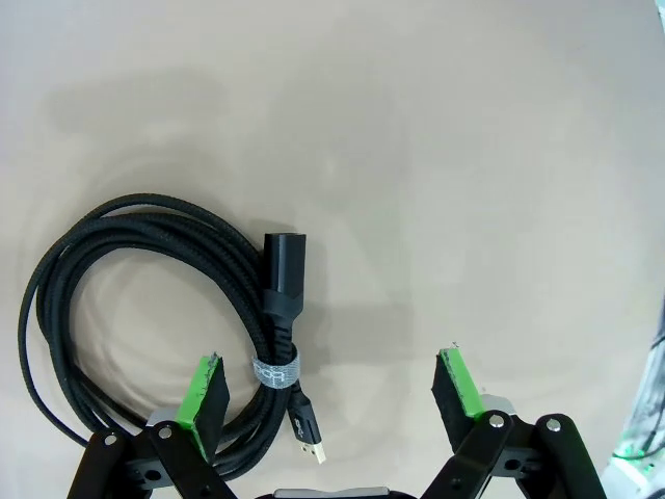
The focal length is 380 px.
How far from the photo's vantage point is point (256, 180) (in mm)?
146

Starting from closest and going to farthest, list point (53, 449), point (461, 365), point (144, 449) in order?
point (144, 449) → point (461, 365) → point (53, 449)

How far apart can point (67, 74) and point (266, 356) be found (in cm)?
15.4

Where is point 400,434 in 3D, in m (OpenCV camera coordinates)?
(0.036, 0.095, 0.183)

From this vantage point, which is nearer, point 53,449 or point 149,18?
point 149,18

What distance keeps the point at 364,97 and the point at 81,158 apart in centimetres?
12.4

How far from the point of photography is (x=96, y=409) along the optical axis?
0.506 ft

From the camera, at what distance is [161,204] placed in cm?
13.8

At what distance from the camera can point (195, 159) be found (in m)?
0.14

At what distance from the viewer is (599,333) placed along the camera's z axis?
0.593ft

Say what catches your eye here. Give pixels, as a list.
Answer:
- black coiled cable (124, 260)
- grey tie band (276, 371)

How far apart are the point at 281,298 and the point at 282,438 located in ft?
0.29

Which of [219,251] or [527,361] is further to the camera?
[527,361]

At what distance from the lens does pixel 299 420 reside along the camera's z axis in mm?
157

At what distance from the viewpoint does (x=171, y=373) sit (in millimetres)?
163

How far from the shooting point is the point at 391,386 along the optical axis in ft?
0.57

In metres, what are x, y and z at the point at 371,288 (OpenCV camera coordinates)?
(0.017, 0.014, 0.161)

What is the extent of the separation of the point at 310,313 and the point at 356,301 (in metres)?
0.02
